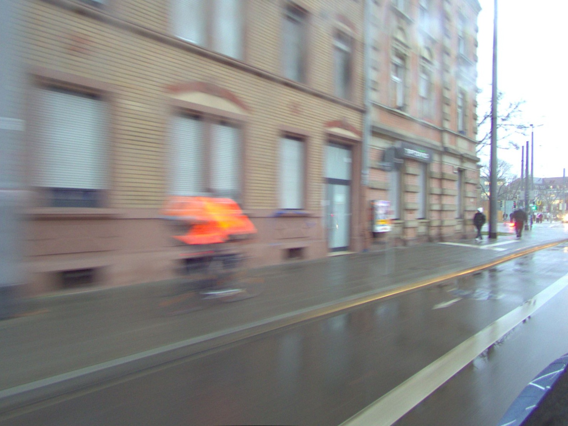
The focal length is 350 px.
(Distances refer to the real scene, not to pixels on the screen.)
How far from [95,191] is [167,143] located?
62.5 inches

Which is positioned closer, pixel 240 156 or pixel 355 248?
pixel 240 156

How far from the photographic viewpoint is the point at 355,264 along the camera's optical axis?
9.12m

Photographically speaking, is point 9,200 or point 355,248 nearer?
point 9,200

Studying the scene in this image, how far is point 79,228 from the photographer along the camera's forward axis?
5611mm

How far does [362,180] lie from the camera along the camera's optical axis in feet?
38.2

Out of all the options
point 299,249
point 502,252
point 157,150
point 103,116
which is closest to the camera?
point 103,116

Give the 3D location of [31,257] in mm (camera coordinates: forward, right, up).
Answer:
(5153, -3871, -662)

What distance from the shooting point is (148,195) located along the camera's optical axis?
6452 millimetres

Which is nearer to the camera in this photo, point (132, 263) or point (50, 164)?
point (50, 164)

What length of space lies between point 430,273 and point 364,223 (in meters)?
3.38

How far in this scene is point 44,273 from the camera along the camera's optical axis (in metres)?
5.22

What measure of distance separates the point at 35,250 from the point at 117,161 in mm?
1894

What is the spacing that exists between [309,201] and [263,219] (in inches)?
69.4

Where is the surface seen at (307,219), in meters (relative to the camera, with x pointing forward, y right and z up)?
(9.75, 0.64, -0.17)

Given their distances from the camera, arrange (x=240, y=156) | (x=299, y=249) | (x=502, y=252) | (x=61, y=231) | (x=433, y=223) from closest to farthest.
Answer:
(x=61, y=231) → (x=240, y=156) → (x=299, y=249) → (x=502, y=252) → (x=433, y=223)

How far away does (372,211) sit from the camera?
11.9 m

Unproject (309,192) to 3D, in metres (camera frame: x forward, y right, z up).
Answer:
(9.79, 0.70, 0.54)

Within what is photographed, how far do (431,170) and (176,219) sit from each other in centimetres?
1356

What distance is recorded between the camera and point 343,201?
37.5ft

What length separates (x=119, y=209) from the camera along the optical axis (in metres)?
6.07

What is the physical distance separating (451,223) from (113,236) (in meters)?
14.8

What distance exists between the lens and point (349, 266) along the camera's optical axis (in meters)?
8.94
